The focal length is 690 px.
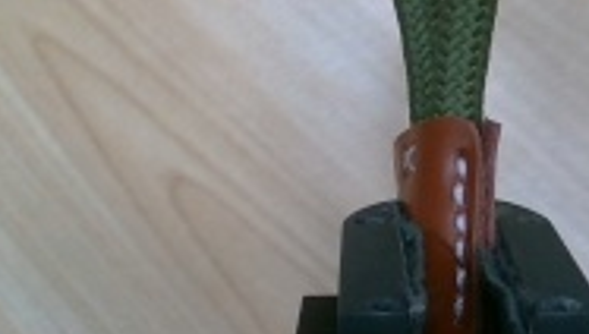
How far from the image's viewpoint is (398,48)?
0.517 ft

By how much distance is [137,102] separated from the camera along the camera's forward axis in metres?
0.164

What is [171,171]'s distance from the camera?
15.8cm

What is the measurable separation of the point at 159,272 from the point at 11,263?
0.033 m

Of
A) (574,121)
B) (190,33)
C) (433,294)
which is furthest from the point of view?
(190,33)

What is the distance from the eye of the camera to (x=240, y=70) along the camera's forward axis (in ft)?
0.532

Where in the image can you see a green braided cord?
[464, 4]

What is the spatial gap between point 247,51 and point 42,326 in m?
0.075

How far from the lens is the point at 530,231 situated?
9.1 centimetres

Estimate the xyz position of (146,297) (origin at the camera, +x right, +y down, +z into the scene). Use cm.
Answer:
(-3.1, 2.8, 15.1)

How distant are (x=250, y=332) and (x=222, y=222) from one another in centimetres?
2.5

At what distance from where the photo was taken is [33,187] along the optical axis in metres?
0.162

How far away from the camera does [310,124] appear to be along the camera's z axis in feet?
0.511

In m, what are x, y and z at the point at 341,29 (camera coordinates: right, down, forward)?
(0.011, -0.031, 0.161)

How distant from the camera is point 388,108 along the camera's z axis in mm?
154

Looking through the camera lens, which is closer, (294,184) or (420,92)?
(420,92)

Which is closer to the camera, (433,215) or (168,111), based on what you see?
(433,215)

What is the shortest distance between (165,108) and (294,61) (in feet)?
0.103
